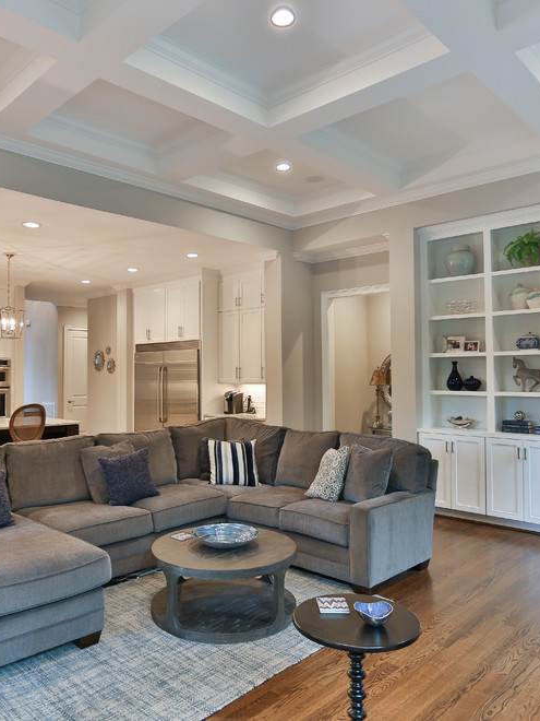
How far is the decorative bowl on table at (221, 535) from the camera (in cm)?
318.0
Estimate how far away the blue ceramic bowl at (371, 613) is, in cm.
203.5
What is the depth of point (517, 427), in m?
4.961
